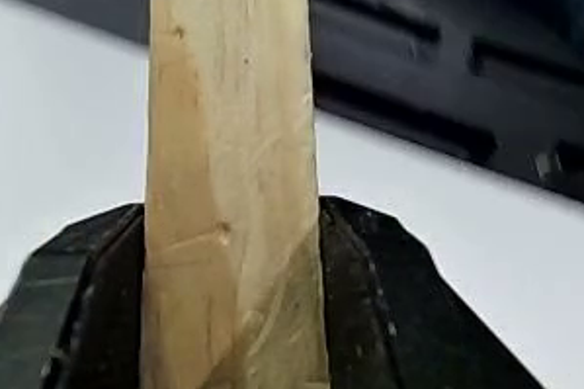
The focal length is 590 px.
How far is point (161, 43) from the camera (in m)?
0.104
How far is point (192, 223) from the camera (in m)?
0.094
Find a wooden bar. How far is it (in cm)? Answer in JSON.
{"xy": [231, 96], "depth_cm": 10.1}
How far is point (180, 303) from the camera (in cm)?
9.0
